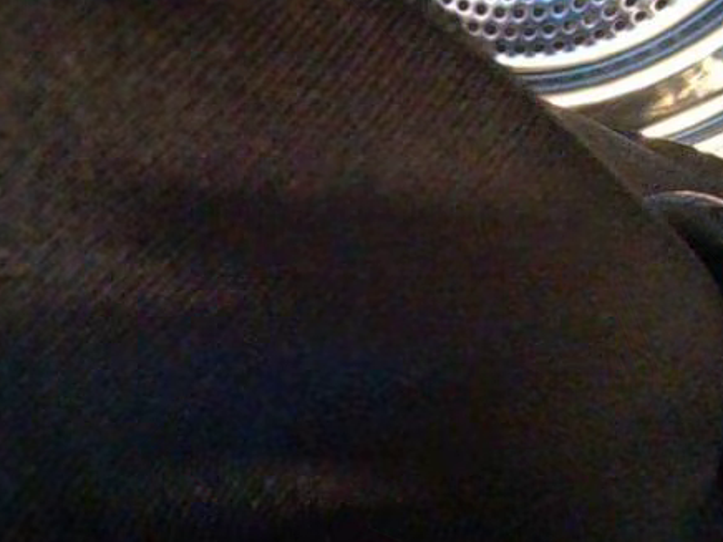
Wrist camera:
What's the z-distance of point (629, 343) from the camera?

73 mm

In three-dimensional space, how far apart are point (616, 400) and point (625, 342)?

6 mm

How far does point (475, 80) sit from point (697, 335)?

38 mm

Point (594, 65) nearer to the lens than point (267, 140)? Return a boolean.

false

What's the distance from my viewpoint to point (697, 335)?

77 mm

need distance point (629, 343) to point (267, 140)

43 mm

